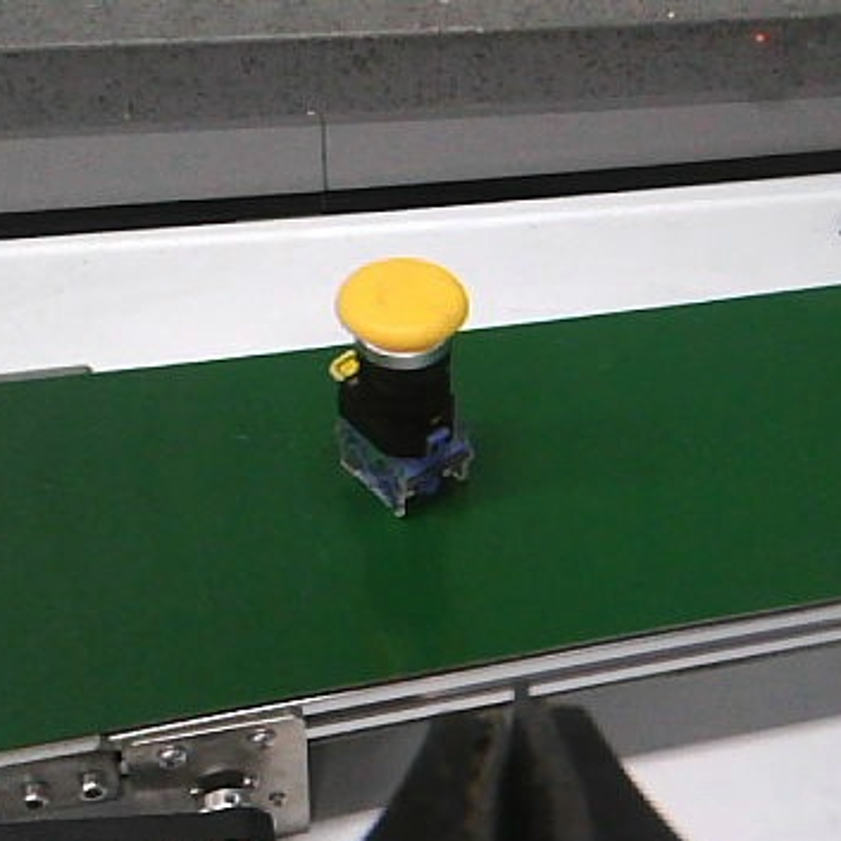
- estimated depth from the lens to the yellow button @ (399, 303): 31.8 cm.
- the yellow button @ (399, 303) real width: 3.6 cm.
